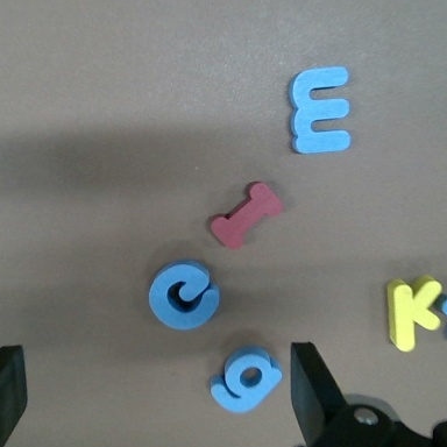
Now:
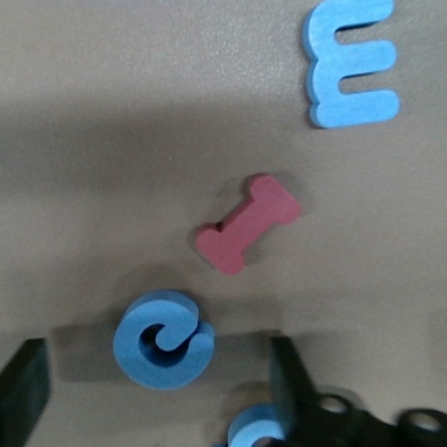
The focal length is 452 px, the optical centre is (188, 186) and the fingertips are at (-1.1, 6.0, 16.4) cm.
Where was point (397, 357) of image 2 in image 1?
[346, 316]
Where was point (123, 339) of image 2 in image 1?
[157, 291]
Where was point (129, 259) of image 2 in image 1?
[163, 236]
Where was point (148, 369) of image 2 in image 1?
[172, 313]
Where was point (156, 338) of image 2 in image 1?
[179, 292]
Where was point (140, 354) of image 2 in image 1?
[167, 302]
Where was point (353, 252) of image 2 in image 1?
[318, 239]
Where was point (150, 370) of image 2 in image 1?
[174, 314]
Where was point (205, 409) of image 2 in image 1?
[209, 345]
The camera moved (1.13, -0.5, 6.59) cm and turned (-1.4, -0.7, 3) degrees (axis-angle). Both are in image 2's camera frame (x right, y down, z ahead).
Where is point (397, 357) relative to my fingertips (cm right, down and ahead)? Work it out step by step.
Same point in image 1: (346, 316)
Lens distortion: small
Corrected for the turn = (346, 316) rotated by (1.4, 0.7, -3) degrees = (357, 296)
Shift in y = 296 - 357 = -61 px
Pixels from centre = 296 - 186 = 110 px
Depth = (focal length * move down - pixels from centre * move ahead) / shift = (452 * (-0.5) - 110 * 6.59) / (-61) = (-226 - 724.9) / (-61) = -950.9 / (-61) = 15.6 cm
Right of the camera = (x - centre x) * depth / focal length = (397 - 188) * 15.6 / 452 = 7.2 cm
Down from the camera = (y - centre y) * depth / focal length = (357 - 186) * 15.6 / 452 = 5.9 cm
From the fingertips = (right, down, depth) - fingertips = (7.2, 5.9, 15.6) - (-1.1, 6.0, 16.4) = (8.3, -0.1, -0.8) cm
Between the fingers? no
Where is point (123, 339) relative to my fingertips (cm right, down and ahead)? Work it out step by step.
Same point in image 1: (157, 291)
Lens distortion: small
Corrected for the turn = (157, 291) rotated by (1.4, 0.7, -3) degrees = (168, 281)
Shift in y = 281 - 339 = -58 px
Pixels from centre = 281 - 186 = 95 px
Depth = (focal length * move down - pixels from centre * move ahead) / shift = (452 * (-0.5) - 95 * 6.59) / (-58) = (-226 - 626.05) / (-58) = -852.05 / (-58) = 14.7 cm
Right of the camera = (x - centre x) * depth / focal length = (123 - 188) * 14.7 / 452 = -2.1 cm
Down from the camera = (y - centre y) * depth / focal length = (339 - 186) * 14.7 / 452 = 5.0 cm
From the fingertips = (right, down, depth) - fingertips = (-2.1, 5.0, 14.7) - (-1.1, 6.0, 16.4) = (-1.0, -1.0, -1.7) cm
Between the fingers? maybe
